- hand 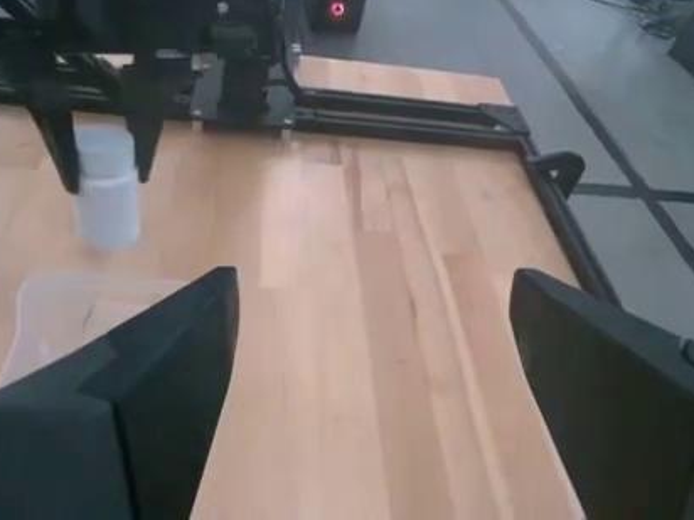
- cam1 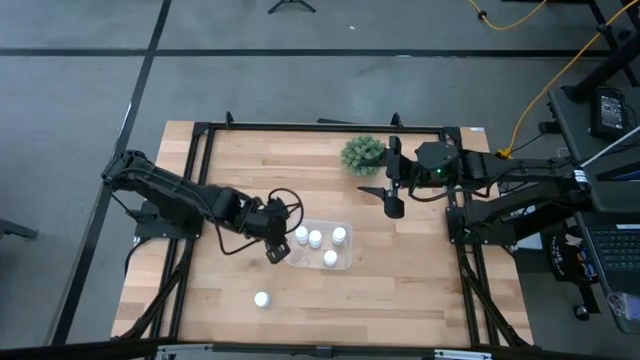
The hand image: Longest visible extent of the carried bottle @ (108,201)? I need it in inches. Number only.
3.1
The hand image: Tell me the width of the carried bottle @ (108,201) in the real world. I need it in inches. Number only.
1.4
